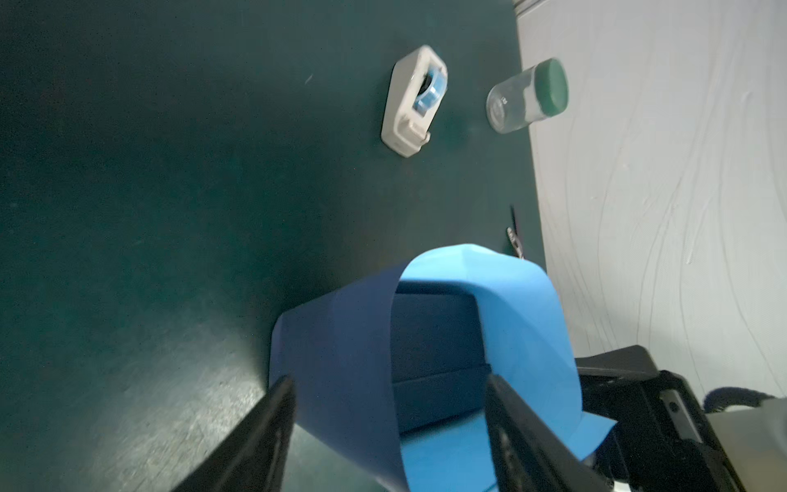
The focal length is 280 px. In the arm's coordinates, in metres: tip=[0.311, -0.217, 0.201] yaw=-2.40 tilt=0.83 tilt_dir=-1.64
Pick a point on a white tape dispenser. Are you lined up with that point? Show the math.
White tape dispenser: pixel (419, 79)
Spot straight below the gripper: (248, 311)
Offset right in the image ≈ 0.173 m
Offset up in the image ≈ 0.248 m
Image right, in the arm's axes = (cos(yaw), sin(yaw)) = (cos(-2.40), sin(-2.40)) = (-0.737, -0.675)
Image up, in the arm's axes = (-sin(yaw), cos(yaw)) = (0.675, -0.737)
Move = offset right × image right + offset up × image up = 0.173 × (-0.737, -0.675) + 0.248 × (0.675, -0.737) = (0.040, -0.300) m
Goal = tip + move = (0.311, -0.217) + (0.040, -0.300) = (0.351, -0.517) m
Length of the move = √(0.040² + (-0.300)²) = 0.303 m
Lined up (within 0.02 m)? 0.303 ≥ 0.02, so no
